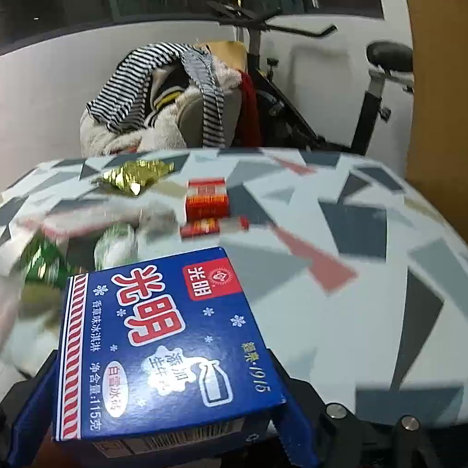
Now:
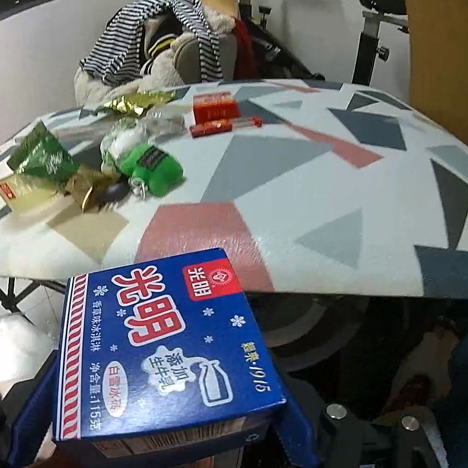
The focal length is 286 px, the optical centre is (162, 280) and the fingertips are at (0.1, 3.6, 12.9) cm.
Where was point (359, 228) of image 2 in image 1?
[310, 370]
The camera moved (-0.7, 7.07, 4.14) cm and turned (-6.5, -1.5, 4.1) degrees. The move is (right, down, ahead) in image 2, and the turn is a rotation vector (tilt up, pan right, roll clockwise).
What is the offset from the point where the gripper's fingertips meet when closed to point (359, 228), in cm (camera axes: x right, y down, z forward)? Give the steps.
In image 1: (310, 370)
Lens distortion: too large to triangulate
Depth by eye: about 14.8 cm
Right of the camera: about 12.5 cm
Down from the camera: about -3.3 cm
From the fingertips = (right, down, depth) - fingertips = (12.5, -3.3, 14.8) - (0.1, 3.6, 12.9) = (12.4, -6.9, 1.9) cm
Between the fingers? no
